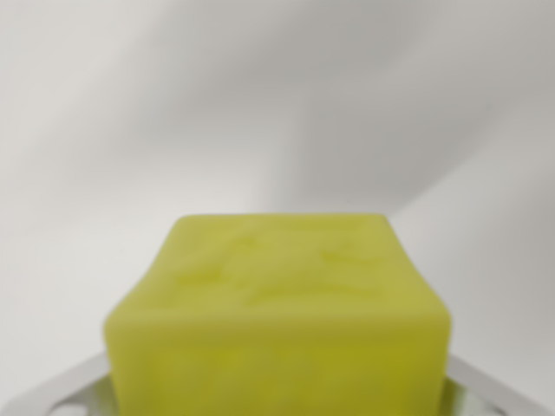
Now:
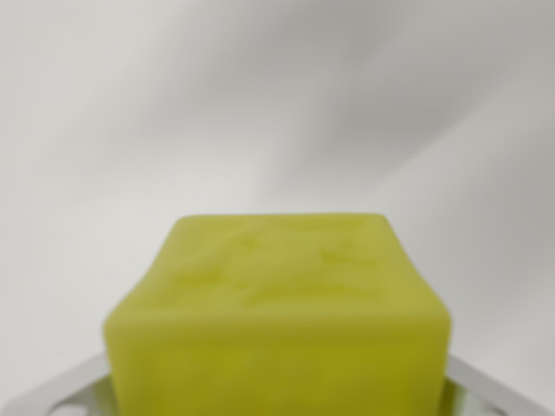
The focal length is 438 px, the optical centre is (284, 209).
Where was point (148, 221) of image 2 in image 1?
[119, 254]
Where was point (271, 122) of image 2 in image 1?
[267, 135]
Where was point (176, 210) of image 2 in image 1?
[152, 240]
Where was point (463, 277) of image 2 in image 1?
[499, 320]
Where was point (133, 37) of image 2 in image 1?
[96, 30]
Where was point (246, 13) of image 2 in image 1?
[236, 0]
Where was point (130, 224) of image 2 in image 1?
[97, 258]
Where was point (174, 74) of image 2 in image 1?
[147, 76]
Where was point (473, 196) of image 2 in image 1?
[513, 224]
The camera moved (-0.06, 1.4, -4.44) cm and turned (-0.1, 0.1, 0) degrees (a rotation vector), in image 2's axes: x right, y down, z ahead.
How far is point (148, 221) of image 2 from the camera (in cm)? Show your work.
In image 1: (119, 254)
Lens distortion: small
With the camera's turn undone = (119, 254) rotated by (0.1, -0.1, 0) degrees = (118, 253)
Shift in y = 253 - 221 = 32 px
Pixels from centre = 253 - 209 = 44 px
Depth = (focal length * move down - pixels from centre * move ahead) / shift = (438 * 1.4 - 44 * (-4.44)) / 32 = (613.2 - (-195.36)) / 32 = 808.56 / 32 = 25.3 cm
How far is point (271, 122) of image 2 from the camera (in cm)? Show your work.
In image 1: (267, 135)
Lens distortion: small
With the camera's turn undone = (267, 135) rotated by (0.1, -0.1, 0) degrees = (266, 134)
Shift in y = 134 - 122 = 12 px
Pixels from centre = 134 - 209 = -75 px
Depth = (focal length * move down - pixels from centre * move ahead) / shift = (438 * 1.4 - (-75) * (-4.44)) / 12 = (613.2 - 333) / 12 = 280.2 / 12 = 23.3 cm
